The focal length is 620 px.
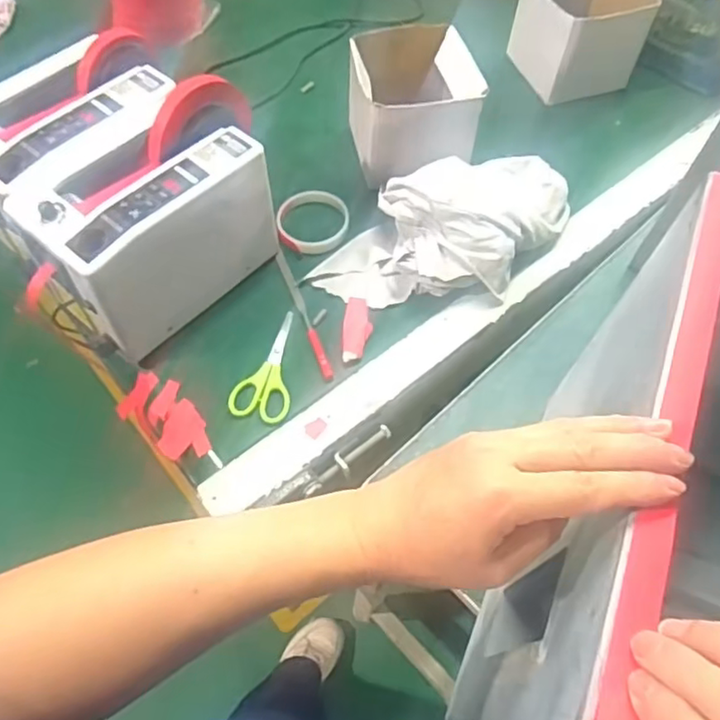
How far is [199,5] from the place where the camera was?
0.913 meters

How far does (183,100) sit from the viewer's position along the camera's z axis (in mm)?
589

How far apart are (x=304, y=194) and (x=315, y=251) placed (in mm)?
74

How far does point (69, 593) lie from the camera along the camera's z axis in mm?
243

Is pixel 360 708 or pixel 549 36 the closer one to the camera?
pixel 549 36

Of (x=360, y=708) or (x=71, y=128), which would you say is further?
(x=360, y=708)

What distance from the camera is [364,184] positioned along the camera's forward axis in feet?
2.524

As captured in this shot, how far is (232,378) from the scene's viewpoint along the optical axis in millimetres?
618

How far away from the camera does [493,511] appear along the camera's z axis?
247mm

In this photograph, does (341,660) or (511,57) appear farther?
(341,660)

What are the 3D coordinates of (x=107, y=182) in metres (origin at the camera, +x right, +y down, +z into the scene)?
(-0.242, -0.170, 0.596)

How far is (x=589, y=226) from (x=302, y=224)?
1.107 ft

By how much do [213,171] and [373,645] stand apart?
0.970 meters

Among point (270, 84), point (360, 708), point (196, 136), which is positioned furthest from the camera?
point (360, 708)

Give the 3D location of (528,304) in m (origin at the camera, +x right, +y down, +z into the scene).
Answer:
(0.183, -0.061, 0.680)

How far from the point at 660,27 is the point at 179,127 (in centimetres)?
64.6

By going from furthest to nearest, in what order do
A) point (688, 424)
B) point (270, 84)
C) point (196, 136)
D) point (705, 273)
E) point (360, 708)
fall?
point (360, 708) > point (270, 84) > point (196, 136) > point (705, 273) > point (688, 424)

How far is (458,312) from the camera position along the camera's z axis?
2.185 ft

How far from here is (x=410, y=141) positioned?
2.314 ft

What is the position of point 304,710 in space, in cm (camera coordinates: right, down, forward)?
(-9.3, 59.4, 105.8)

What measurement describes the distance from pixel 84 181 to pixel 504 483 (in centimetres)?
51.1

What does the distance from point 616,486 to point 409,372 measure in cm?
38.5

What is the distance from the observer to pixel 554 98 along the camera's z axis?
83.6cm
